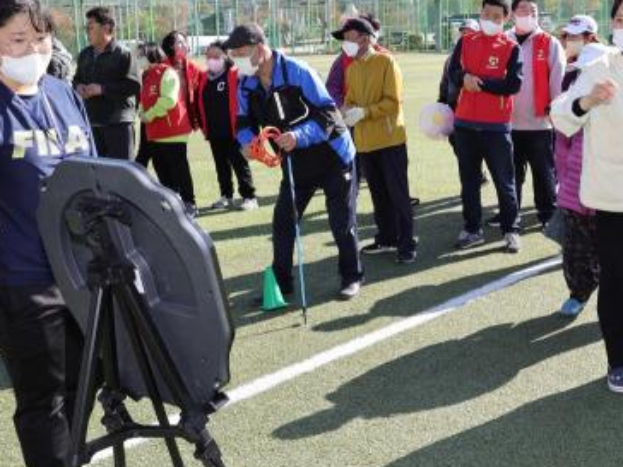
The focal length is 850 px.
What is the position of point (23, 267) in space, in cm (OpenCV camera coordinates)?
(-113, 13, 329)

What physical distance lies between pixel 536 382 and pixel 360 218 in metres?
4.45

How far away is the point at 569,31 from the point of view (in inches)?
294

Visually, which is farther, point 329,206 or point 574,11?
point 574,11

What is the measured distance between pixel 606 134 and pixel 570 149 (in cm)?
145

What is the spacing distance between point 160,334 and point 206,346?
0.54 feet

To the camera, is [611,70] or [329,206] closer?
[611,70]

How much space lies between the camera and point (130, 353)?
8.73 feet

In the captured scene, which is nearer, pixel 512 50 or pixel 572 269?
pixel 572 269

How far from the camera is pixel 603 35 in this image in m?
42.4

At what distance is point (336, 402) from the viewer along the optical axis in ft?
15.4

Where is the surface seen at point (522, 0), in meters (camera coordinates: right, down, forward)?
(1.96, -2.16, 7.82)

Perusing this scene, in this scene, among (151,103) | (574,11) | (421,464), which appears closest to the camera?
(421,464)

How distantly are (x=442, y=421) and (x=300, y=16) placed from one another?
6191cm

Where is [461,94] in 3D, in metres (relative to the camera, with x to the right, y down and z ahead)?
(1.35, -1.25, 7.62)

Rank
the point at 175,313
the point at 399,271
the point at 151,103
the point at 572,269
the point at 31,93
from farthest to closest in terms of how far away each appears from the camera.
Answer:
the point at 151,103 → the point at 399,271 → the point at 572,269 → the point at 31,93 → the point at 175,313

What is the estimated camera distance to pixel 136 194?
2.21 meters

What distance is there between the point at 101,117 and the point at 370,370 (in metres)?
4.80

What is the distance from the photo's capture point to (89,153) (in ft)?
11.4

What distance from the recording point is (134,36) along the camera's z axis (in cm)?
4929

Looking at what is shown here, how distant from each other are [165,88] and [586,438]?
20.9ft

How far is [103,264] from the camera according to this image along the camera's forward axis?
7.83 ft

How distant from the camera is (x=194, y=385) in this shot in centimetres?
243
